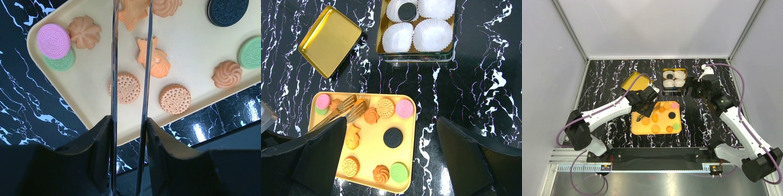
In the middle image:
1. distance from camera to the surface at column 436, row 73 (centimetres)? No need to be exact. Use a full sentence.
The camera sees the surface at column 436, row 73 at a depth of 37 centimetres.
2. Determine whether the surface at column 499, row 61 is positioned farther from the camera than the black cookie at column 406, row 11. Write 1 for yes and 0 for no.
0
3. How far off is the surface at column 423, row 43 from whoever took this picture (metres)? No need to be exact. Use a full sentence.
The surface at column 423, row 43 sits 0.37 metres from the camera.
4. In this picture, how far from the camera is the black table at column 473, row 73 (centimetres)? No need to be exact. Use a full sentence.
Relative to the camera, the black table at column 473, row 73 sits at a depth of 34 centimetres.
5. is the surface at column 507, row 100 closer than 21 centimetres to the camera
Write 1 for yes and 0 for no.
0
